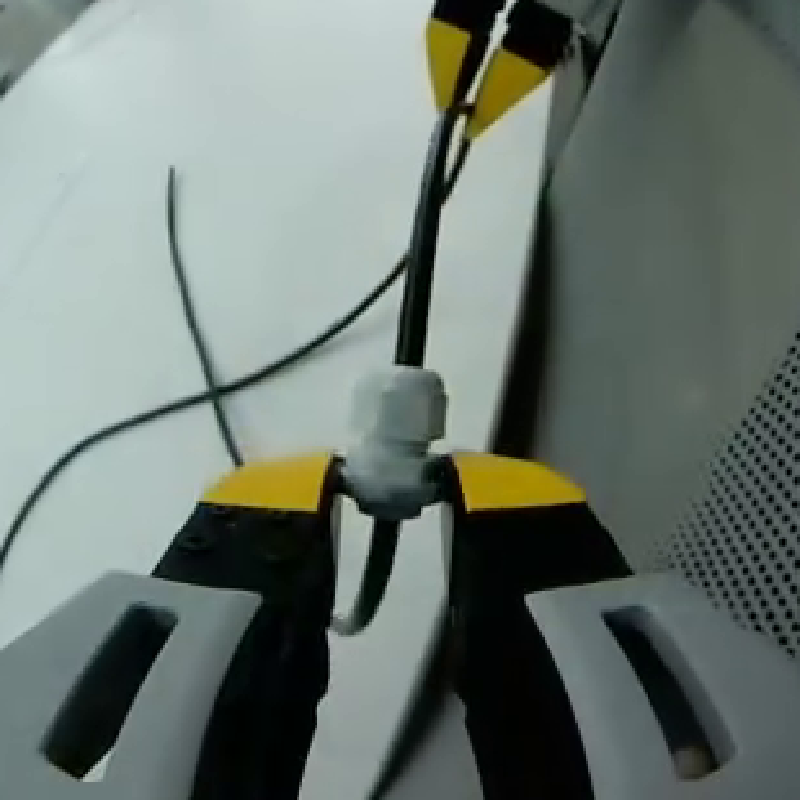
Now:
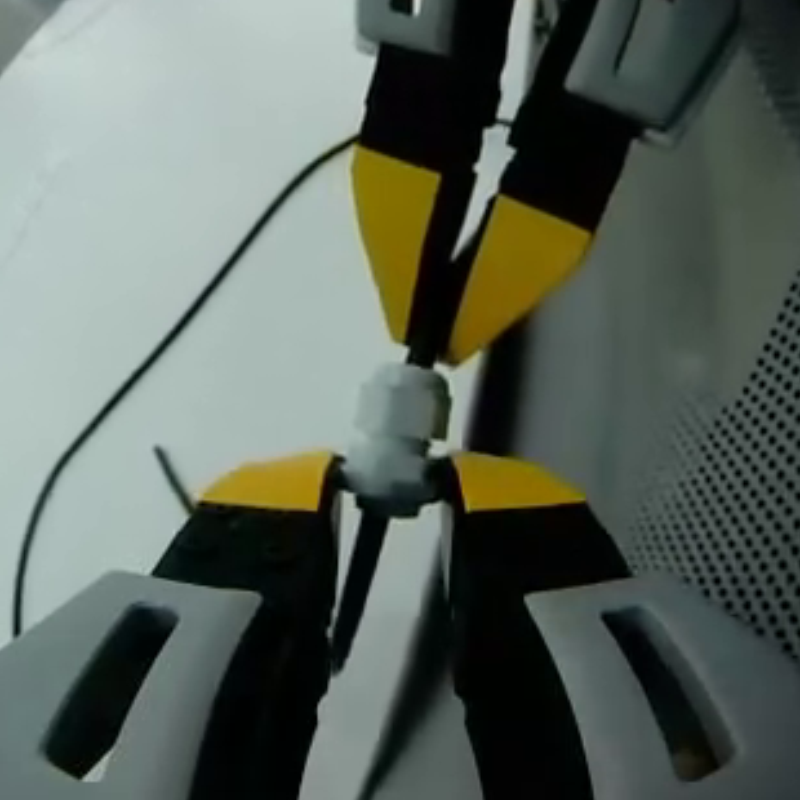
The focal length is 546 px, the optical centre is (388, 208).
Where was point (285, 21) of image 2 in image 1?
[310, 37]
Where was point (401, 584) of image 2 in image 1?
[412, 596]
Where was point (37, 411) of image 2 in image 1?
[44, 410]
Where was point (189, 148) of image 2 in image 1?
[211, 156]
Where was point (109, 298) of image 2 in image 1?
[124, 300]
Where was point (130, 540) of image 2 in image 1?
[133, 543]
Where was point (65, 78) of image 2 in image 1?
[86, 84]
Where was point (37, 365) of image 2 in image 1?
[46, 364]
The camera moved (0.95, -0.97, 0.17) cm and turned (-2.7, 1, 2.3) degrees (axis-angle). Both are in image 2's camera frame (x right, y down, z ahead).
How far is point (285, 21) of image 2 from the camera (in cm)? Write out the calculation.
Match in image 1: (310, 37)
Lens distortion: too large to triangulate
Depth by eye ≈ 63.7 cm
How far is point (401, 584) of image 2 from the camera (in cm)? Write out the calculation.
Match in image 1: (412, 596)
Lens distortion: too large to triangulate
Depth by eye ≈ 24.4 cm
